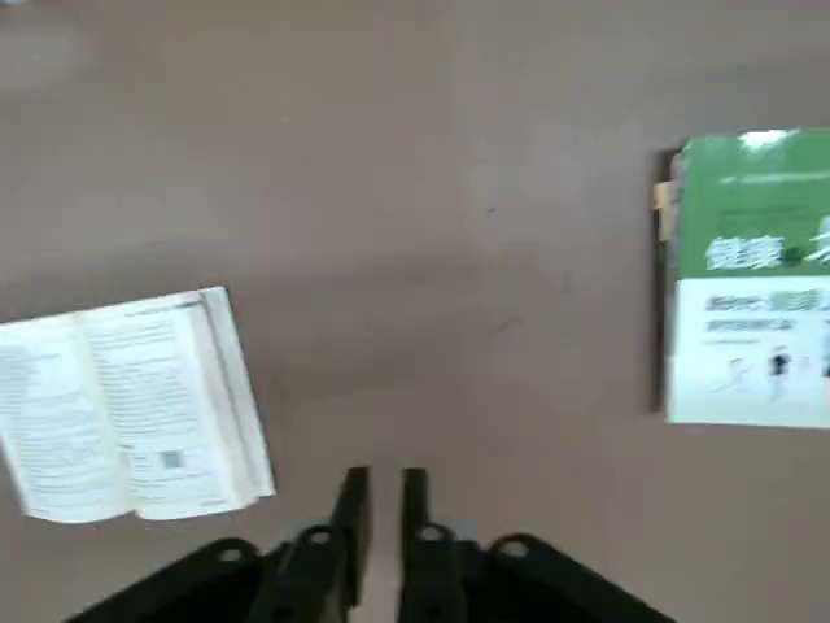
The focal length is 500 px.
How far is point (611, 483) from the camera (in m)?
0.499
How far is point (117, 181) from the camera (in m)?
0.524
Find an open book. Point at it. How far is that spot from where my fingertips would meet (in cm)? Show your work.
Where the fingertips would meet: pixel (389, 489), depth ≈ 15.6 cm
Open book: pixel (131, 403), depth ≈ 54.2 cm
Ahead = object depth − fingertip depth = 54.2 − 15.6 = 38.6 cm
Right of the fingertips ≈ -30.1 cm
Down from the fingertips ≈ 4.2 cm
Distance = √(ahead² + right² + down²) = √(38.6² + (-30.1)² + 4.2²) = 49.1 cm
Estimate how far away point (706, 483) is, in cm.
48.4
